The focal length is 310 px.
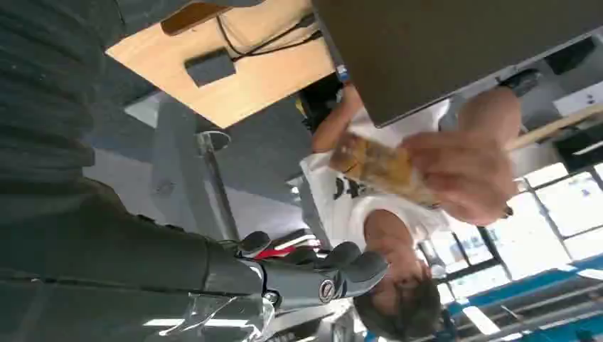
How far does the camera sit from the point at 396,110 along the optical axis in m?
0.296

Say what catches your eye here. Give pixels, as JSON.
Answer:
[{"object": "card", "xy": [380, 167]}, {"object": "small dark sensor block", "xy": [209, 68]}]

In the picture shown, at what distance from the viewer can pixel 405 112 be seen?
0.961 ft
